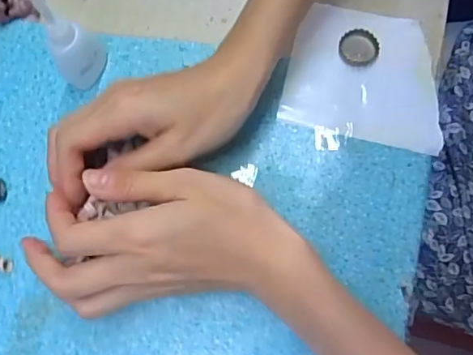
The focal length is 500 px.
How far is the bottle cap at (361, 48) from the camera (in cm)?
35.9
